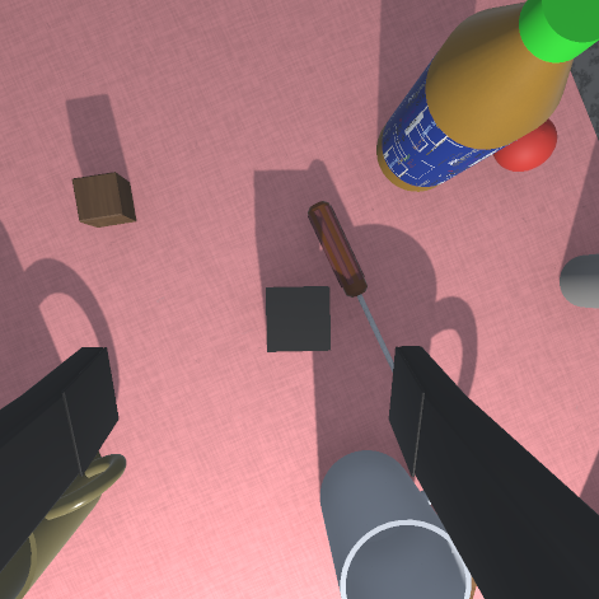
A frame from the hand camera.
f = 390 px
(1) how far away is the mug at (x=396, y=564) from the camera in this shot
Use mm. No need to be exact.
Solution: 282 mm
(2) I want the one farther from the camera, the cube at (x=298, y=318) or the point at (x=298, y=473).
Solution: the point at (x=298, y=473)
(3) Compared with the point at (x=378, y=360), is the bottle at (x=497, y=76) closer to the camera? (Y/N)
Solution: Y
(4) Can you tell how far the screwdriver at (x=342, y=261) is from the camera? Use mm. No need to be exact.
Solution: 282 mm
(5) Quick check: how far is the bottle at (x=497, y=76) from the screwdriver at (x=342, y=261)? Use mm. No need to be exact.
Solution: 142 mm
